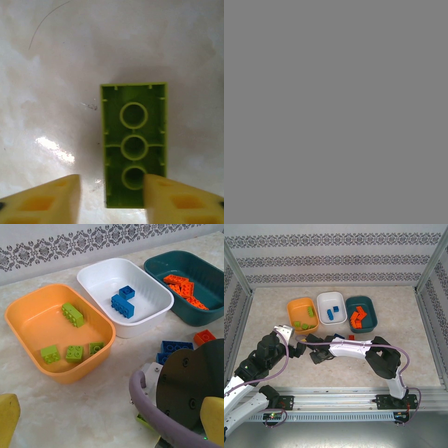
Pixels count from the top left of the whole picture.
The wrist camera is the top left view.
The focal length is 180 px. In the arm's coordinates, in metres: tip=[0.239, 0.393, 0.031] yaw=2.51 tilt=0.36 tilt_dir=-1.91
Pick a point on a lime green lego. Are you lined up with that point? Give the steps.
Lime green lego: at (135, 140)
Spot straight below the gripper: (112, 180)
Offset right in the image ≈ 0.012 m
Offset up in the image ≈ 0.021 m
Image right, in the arm's axes = (cos(yaw), sin(yaw)) = (cos(2.51), sin(2.51)) = (-0.807, 0.590)
Image up, in the arm's axes = (-sin(yaw), cos(yaw)) = (-0.590, -0.807)
Move = offset right * image right + offset up * image up = 0.012 * (-0.807, 0.590) + 0.021 * (-0.590, -0.807) = (-0.022, -0.010) m
Target = tip + move = (0.239, 0.393) + (-0.022, -0.010) = (0.217, 0.383) m
Length of the move = sqrt((-0.022)^2 + (-0.010)^2) = 0.024 m
Lined up (within 0.02 m)? 0.024 >= 0.02, so no
